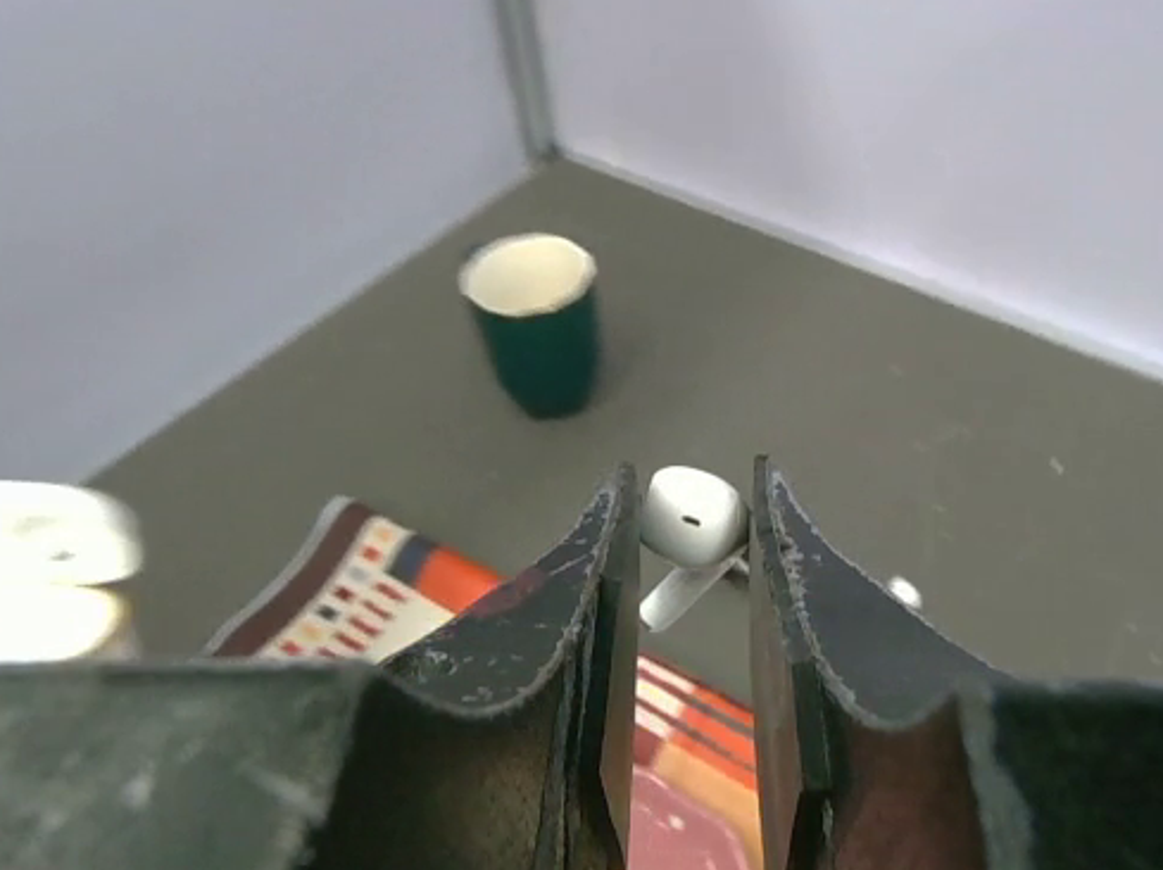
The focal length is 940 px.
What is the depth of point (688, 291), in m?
0.778
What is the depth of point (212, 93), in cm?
67.2
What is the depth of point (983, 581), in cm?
56.6
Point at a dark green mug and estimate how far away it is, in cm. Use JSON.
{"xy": [531, 281], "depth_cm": 62.7}
